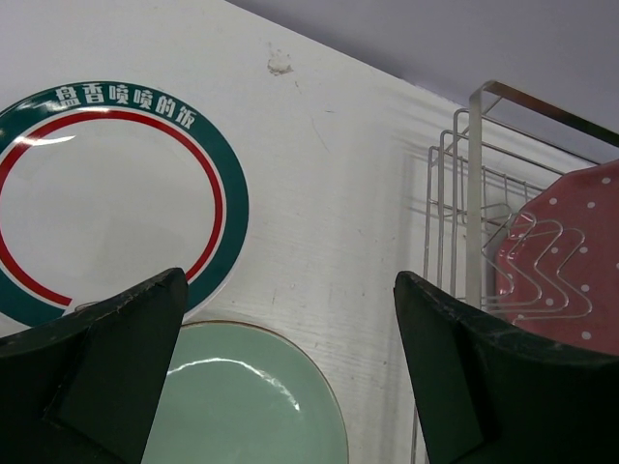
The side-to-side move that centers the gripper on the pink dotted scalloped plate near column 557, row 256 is 24.7 cm to the right.
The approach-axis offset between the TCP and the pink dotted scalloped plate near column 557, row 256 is 13.1 cm.
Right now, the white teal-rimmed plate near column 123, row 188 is 20.8 cm from the gripper tips.
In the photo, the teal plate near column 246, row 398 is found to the left of the gripper.
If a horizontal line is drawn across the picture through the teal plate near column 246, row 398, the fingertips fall above it.
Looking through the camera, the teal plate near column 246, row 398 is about 28.1 cm away.
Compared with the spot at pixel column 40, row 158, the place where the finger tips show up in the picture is lower.
